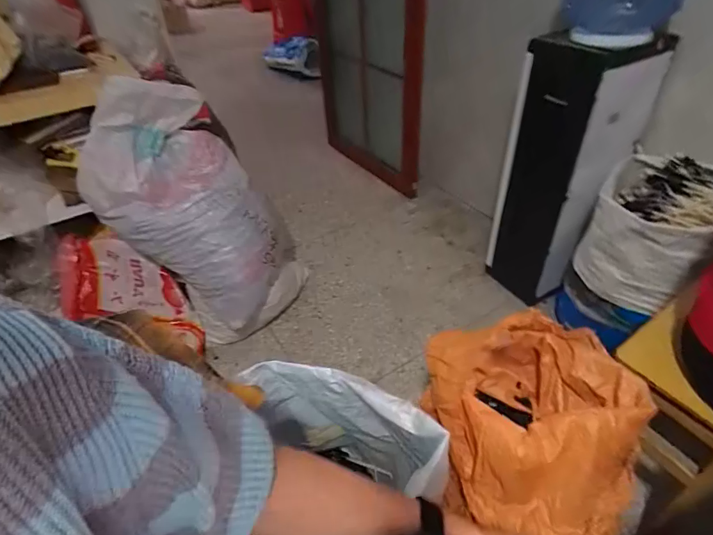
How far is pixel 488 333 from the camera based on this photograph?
72.0cm

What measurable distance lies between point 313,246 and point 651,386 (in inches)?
50.13

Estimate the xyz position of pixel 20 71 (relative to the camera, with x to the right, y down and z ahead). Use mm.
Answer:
(-801, -467, 999)

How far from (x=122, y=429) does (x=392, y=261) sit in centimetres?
144.8

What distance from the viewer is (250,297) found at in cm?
122.7

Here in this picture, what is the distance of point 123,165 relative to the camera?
1082 mm

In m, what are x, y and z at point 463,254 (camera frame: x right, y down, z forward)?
(0.427, -0.052, 1.671)

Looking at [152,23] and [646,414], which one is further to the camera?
[152,23]

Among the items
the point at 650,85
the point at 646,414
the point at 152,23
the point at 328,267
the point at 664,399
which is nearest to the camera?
the point at 646,414

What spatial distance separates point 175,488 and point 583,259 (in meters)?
1.138

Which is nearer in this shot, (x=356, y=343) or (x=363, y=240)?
(x=356, y=343)

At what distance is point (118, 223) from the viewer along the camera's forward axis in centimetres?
107.2

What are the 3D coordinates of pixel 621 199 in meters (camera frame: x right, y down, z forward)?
(0.687, -0.176, 1.086)

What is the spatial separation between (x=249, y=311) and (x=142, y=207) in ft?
1.348

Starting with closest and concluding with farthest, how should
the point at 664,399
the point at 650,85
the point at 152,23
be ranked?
the point at 664,399, the point at 650,85, the point at 152,23

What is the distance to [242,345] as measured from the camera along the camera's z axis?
1.411 metres

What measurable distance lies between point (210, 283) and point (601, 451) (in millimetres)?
992

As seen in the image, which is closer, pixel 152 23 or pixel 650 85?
pixel 650 85

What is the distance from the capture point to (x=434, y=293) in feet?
4.934

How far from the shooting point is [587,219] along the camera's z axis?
1.167m

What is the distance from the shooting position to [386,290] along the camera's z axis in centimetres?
156.1

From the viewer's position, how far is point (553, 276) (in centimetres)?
133.4

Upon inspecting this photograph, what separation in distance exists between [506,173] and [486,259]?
0.355 metres
